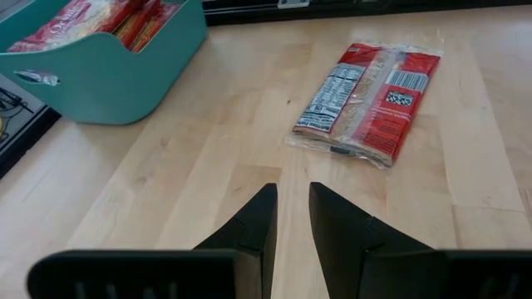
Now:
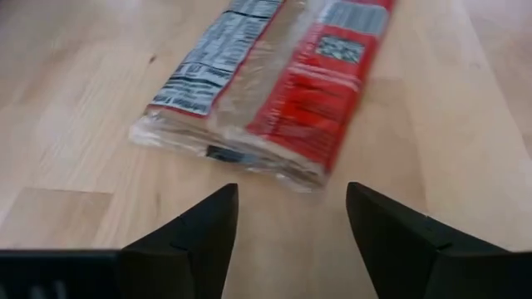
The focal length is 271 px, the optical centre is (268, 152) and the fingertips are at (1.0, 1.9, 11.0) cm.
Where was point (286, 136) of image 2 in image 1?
[371, 142]
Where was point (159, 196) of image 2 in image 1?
[306, 169]
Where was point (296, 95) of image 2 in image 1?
[376, 122]
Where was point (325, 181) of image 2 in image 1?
[392, 164]
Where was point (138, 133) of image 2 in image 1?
[291, 140]
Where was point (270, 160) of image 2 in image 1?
[363, 153]
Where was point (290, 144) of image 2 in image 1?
[374, 145]
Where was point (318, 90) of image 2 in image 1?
[388, 120]
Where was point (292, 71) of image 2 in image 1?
[373, 110]
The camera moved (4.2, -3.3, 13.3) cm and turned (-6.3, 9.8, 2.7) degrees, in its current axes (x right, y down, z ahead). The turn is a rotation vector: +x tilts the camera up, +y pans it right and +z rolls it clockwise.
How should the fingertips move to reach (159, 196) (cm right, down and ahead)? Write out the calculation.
Same point in image 1: (306, 169)
Lens distortion: small
Corrected for the turn = (306, 169) rotated by (6.3, -9.8, -2.7) degrees = (259, 138)
Shift in x = 259 − 159 = 100 px
Pixels from centre = 259 − 268 = -9 px
Depth = (focal length × move right − pixels from centre × move ahead) ÷ shift = (271 × 4.2 − (-9) × 13.3) ÷ 100 = (1138.2 − (-119.7)) ÷ 100 = 1257.9 ÷ 100 = 12.6 cm
Right of the camera = (x − centre x) × depth ÷ focal length = (159 − 268) × 12.6 ÷ 271 = -5.1 cm
Down from the camera = (y − centre y) × depth ÷ focal length = (196 − 152) × 12.6 ÷ 271 = 2.0 cm
From the fingertips = (right, down, depth) − fingertips = (-5.1, 2.0, 12.6) − (1.0, 1.9, 11.0) = (-6.1, 0.1, 1.6) cm
Would closing now pinch that exact spot? no
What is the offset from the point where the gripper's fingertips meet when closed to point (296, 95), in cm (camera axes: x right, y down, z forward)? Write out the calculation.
Same point in image 1: (376, 122)
Lens distortion: small
Corrected for the turn = (376, 122) rotated by (6.3, -9.8, -2.7) degrees = (325, 90)
Shift in x = 325 − 296 = 29 px
Pixels from centre = 325 − 268 = 57 px
Depth = (focal length × move right − pixels from centre × move ahead) ÷ shift = (271 × 4.2 − 57 × 13.3) ÷ 29 = (1138.2 − 758.1) ÷ 29 = 380.1 ÷ 29 = 13.1 cm
Right of the camera = (x − centre x) × depth ÷ focal length = (296 − 268) × 13.1 ÷ 271 = 1.4 cm
Down from the camera = (y − centre y) × depth ÷ focal length = (95 − 152) × 13.1 ÷ 271 = -2.8 cm
From the fingertips = (right, down, depth) − fingertips = (1.4, -2.8, 13.1) − (1.0, 1.9, 11.0) = (0.4, -4.7, 2.1) cm
Would closing now pinch that exact spot? no
